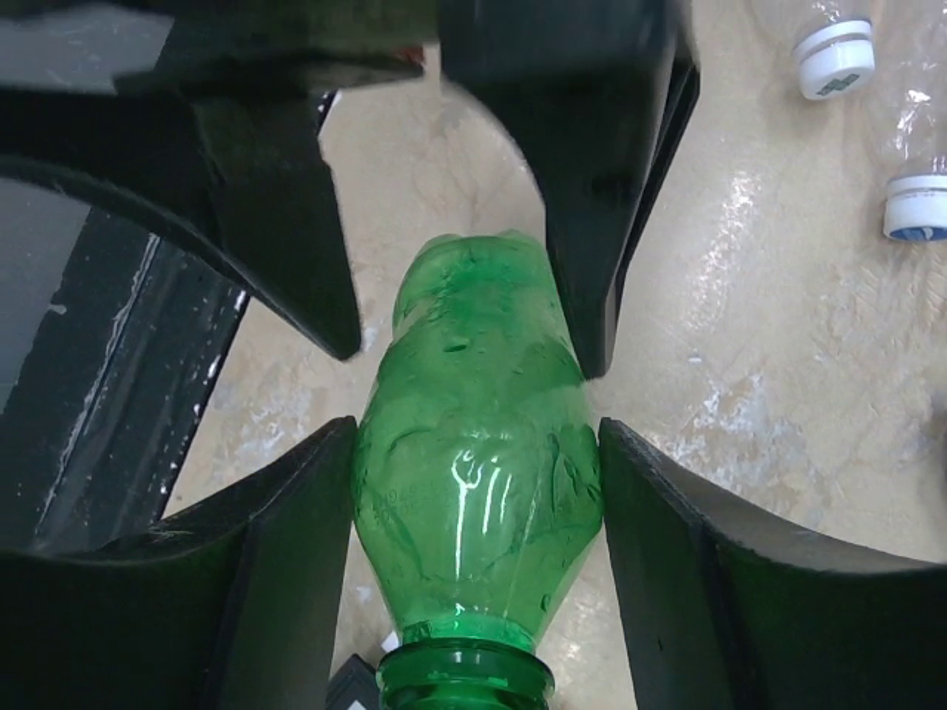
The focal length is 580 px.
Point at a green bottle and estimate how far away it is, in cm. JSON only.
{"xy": [478, 491], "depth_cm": 11.3}
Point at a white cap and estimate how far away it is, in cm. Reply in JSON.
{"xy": [833, 58], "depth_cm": 25.5}
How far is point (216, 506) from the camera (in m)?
0.09
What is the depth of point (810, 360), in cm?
28.2
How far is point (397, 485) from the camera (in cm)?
11.7
